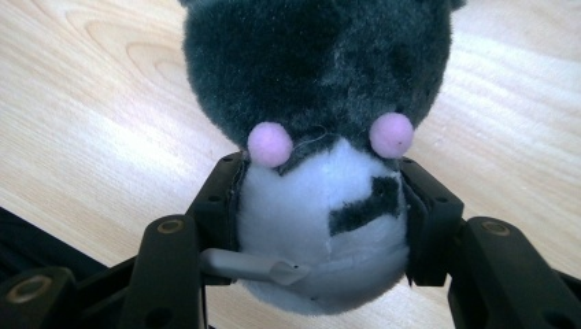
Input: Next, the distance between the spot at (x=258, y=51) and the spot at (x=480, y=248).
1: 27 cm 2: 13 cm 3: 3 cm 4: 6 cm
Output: 4: 6 cm
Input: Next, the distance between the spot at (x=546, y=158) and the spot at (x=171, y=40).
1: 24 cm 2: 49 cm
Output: 1: 24 cm
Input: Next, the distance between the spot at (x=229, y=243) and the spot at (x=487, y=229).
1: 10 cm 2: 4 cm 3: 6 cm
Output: 3: 6 cm
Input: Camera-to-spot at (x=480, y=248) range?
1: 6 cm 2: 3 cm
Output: 1: 6 cm
